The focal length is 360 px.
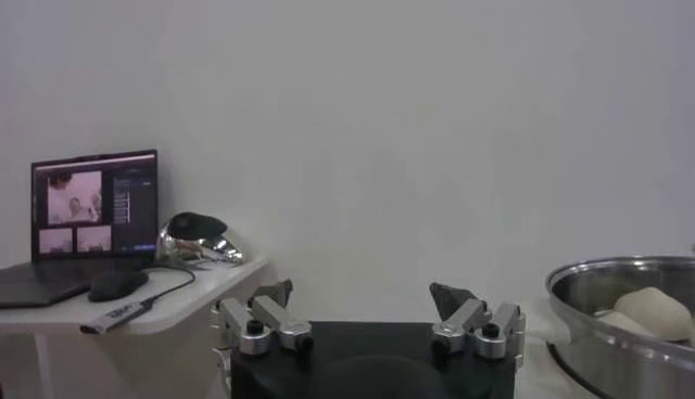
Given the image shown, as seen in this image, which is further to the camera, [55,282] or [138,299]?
[55,282]

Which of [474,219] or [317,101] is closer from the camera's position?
[474,219]

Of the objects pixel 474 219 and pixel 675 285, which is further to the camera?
pixel 474 219

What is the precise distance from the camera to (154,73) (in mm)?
833

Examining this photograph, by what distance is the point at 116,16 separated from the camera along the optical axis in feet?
2.770

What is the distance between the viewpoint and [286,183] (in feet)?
2.558

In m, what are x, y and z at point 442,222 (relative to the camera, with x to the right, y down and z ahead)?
(0.187, 0.043, 0.718)

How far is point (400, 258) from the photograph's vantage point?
740 mm

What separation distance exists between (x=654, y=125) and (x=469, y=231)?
1.200 ft

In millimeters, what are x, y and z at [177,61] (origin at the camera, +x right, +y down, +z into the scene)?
(-397, -323, 819)

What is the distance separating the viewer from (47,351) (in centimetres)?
93.7

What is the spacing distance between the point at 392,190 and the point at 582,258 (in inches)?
14.99

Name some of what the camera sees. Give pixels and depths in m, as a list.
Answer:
- laptop (93,205): 0.840 m

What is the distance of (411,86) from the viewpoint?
71.5cm

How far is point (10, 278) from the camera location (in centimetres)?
72.1

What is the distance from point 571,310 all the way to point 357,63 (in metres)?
0.585

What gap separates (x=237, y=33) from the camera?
2.578 ft

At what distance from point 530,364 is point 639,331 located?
0.388 feet
